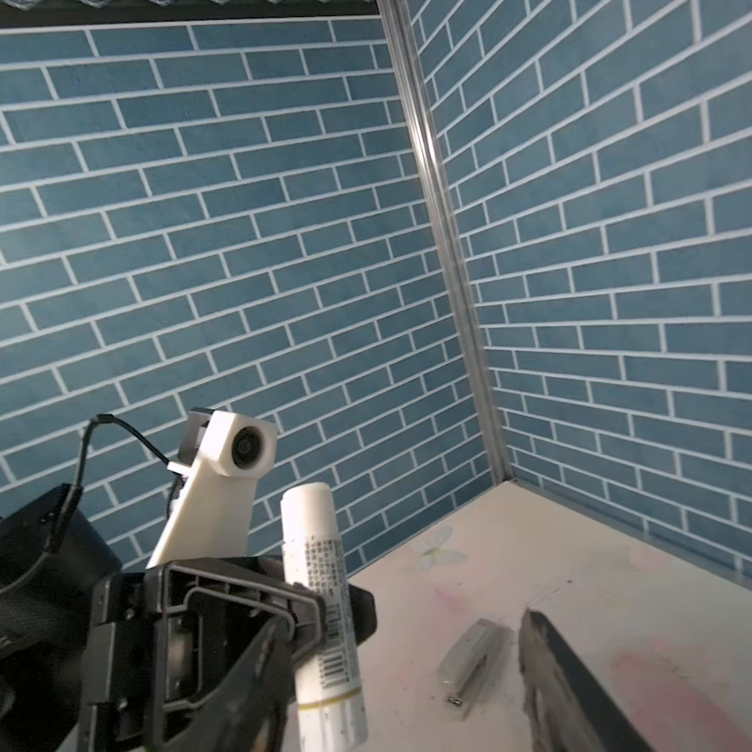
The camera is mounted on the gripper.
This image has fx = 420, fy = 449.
Question: Suppose the picture is reflected across a vertical line. Would the grey stapler at (466,664) then sit to the left or right of the white glue stick at (333,722)?
Answer: left

Question: Considering only the grey stapler at (466,664) and the white glue stick at (333,722), is the grey stapler at (466,664) in the background or the foreground?
Answer: the background

Question: Suppose a depth sensor's output is colored so far things are bright and near things are dark. Which of the grey stapler at (466,664) or the white glue stick at (333,722) shows up brighter?
Answer: the grey stapler

Question: Suppose an object were set at the exact midpoint of the grey stapler at (466,664) and the white glue stick at (333,722). Would it show up left of the grey stapler at (466,664) in the image?
Answer: yes

